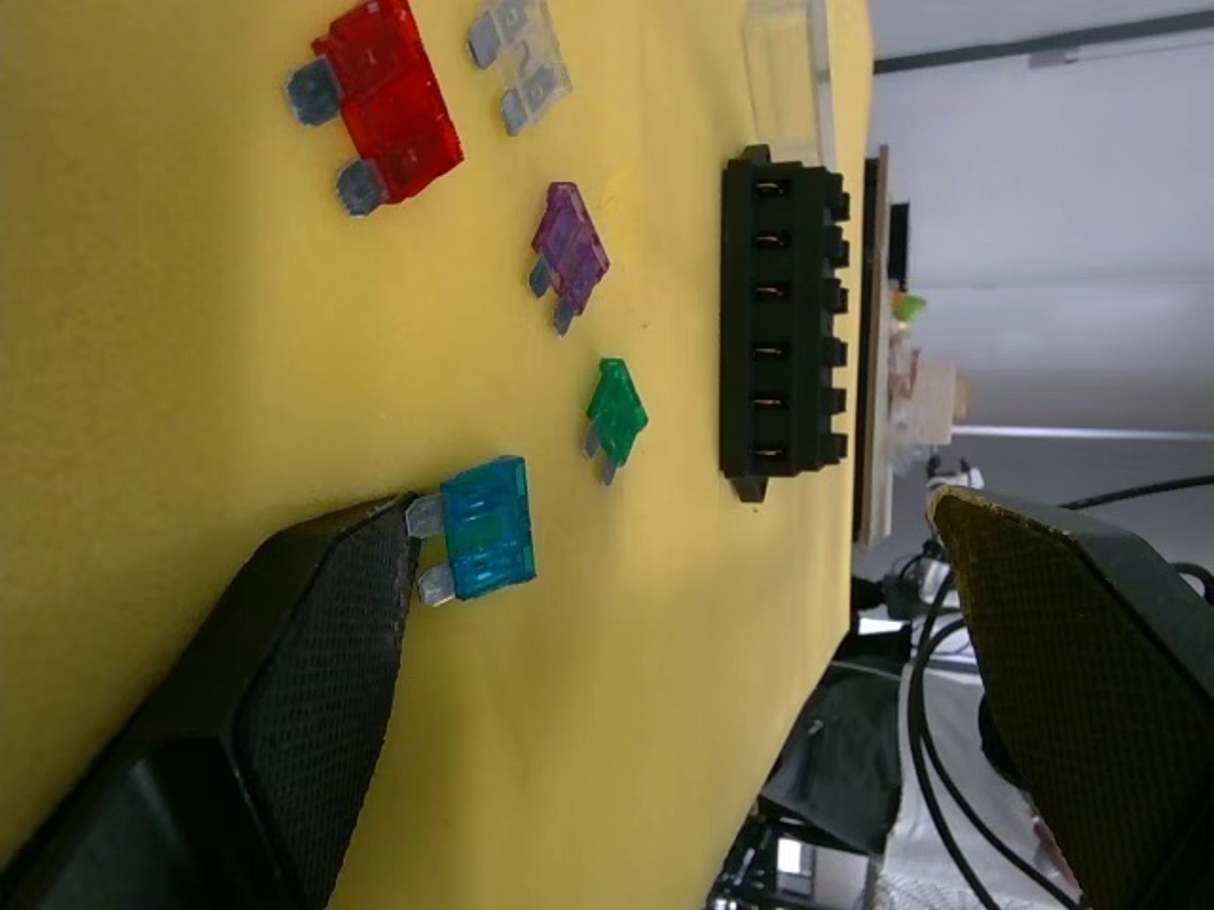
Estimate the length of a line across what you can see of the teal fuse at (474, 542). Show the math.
Physical span: about 1.7 cm
Edges: (461, 473), (485, 592)
Span in pixels = sqrt((485 - 461)^2 + (592 - 473)^2) = 121 px
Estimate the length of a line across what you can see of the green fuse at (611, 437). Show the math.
Physical span: about 2.2 cm
Edges: (601, 477), (628, 372)
Span in pixels = sqrt((628 - 601)^2 + (477 - 372)^2) = 108 px
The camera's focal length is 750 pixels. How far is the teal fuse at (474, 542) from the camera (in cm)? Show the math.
Depth = focal length * physical span / span in pixels = 750 * 1.7 / 121 = 10.5 cm
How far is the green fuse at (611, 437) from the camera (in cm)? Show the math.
Depth = focal length * physical span / span in pixels = 750 * 2.2 / 108 = 15.3 cm
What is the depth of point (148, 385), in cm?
6.6
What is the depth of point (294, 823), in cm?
6.2
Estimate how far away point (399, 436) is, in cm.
9.7
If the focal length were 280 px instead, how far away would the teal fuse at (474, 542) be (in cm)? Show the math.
Depth = focal length * physical span / span in pixels = 280 * 1.7 / 121 = 3.9 cm
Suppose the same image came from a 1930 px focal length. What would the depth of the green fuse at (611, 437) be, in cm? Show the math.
Depth = focal length * physical span / span in pixels = 1930 * 2.2 / 108 = 39.3 cm
